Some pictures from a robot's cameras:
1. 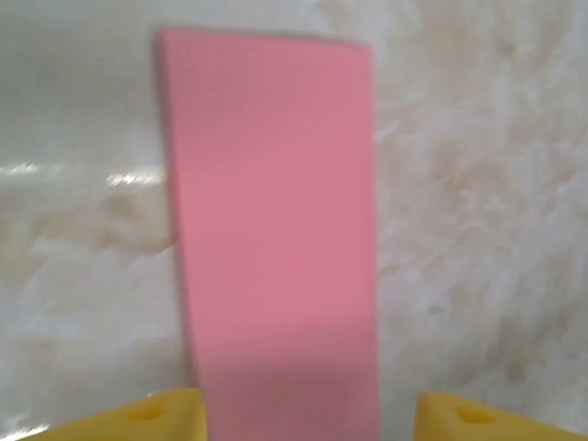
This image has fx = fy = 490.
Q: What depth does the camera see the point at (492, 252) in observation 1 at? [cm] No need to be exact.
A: 29 cm.
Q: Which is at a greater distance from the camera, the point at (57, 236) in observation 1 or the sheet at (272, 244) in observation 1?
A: The sheet at (272, 244) in observation 1.
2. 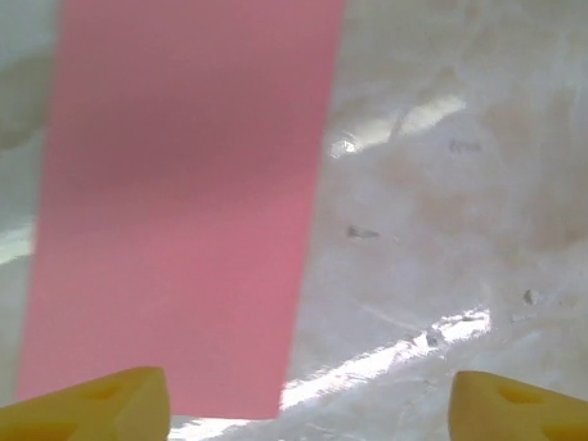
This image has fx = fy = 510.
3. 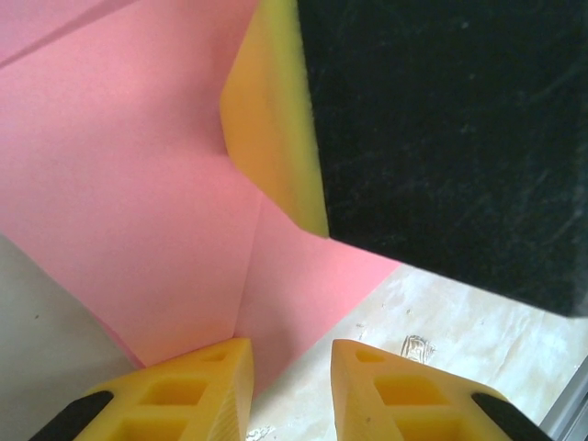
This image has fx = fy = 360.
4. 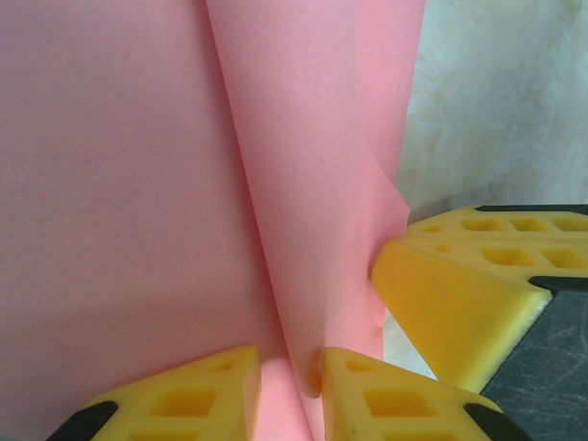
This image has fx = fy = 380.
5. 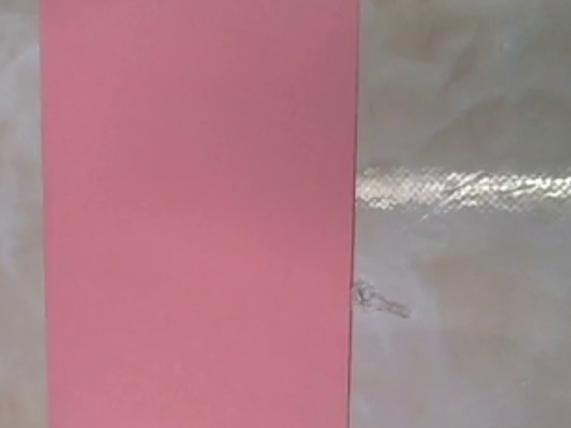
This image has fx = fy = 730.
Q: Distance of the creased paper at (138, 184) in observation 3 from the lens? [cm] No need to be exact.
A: 8 cm.
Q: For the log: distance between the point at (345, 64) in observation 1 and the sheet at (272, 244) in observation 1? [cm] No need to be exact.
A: 8 cm.
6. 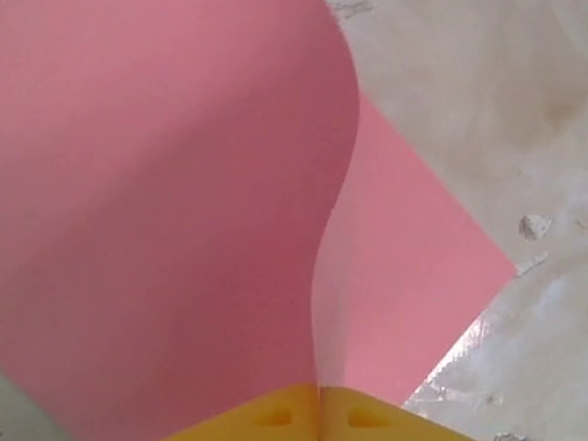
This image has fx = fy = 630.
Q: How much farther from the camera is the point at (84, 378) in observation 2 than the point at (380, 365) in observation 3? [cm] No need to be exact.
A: 11 cm.
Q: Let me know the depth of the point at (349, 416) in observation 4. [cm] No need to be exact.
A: 6 cm.
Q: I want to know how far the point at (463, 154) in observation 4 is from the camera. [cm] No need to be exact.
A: 13 cm.
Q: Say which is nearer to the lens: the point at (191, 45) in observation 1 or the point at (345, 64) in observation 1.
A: The point at (191, 45) in observation 1.
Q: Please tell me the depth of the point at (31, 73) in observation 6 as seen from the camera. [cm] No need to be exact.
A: 13 cm.
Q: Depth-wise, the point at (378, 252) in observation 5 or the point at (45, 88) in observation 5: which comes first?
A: The point at (378, 252) in observation 5.
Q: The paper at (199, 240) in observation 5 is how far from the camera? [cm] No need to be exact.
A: 19 cm.
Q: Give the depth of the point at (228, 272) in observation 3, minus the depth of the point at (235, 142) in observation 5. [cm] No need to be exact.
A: -9 cm.
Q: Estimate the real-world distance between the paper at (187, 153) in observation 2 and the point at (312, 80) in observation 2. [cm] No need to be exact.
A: 5 cm.
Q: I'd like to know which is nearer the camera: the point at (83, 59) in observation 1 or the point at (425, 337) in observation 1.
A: The point at (83, 59) in observation 1.
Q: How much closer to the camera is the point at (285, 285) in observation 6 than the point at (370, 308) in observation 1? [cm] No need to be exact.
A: 9 cm.
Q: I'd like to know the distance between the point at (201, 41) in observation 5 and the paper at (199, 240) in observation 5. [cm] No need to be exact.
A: 5 cm.
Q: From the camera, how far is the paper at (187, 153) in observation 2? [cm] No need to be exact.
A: 18 cm.
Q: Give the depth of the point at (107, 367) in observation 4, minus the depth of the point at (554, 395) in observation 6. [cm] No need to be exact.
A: -9 cm.
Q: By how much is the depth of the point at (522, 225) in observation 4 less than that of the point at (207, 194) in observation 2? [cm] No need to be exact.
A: 8 cm.
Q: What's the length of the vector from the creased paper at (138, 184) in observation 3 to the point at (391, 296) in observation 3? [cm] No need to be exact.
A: 9 cm.
